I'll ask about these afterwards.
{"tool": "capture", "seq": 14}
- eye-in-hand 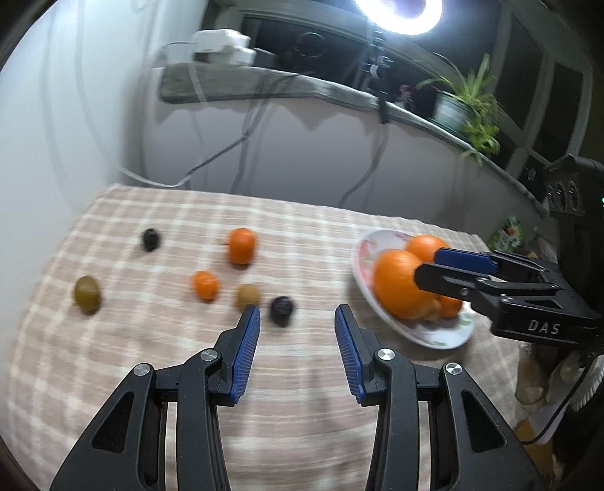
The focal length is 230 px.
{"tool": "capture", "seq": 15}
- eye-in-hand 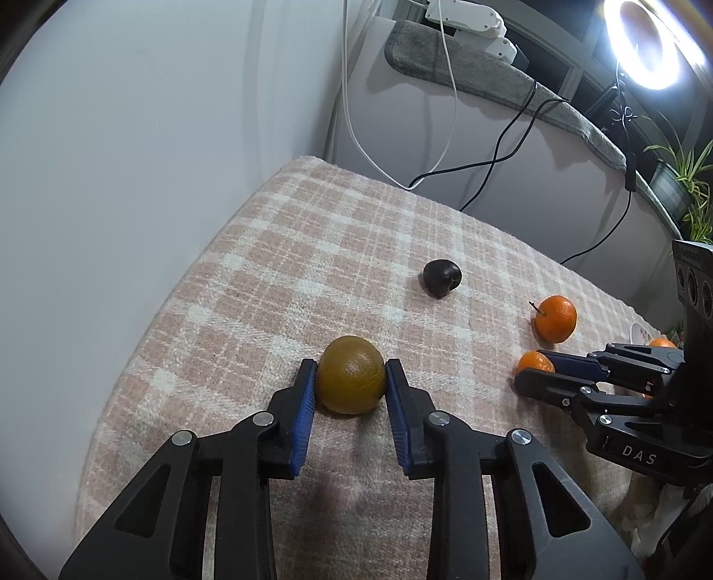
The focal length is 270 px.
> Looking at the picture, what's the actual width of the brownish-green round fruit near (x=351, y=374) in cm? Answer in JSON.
{"estimate_cm": 2.9}
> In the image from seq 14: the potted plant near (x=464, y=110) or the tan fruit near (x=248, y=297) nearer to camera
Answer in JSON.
{"estimate": "tan fruit"}
